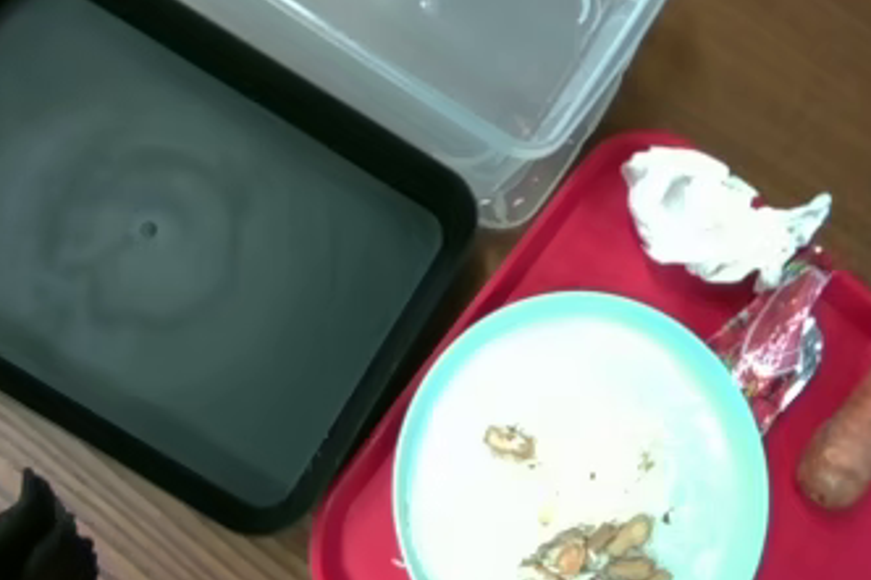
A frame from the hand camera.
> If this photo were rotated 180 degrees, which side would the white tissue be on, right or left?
left
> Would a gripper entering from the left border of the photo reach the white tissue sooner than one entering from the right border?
no
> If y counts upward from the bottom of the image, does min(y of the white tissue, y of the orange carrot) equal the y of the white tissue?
no
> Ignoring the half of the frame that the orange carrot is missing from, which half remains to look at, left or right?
right
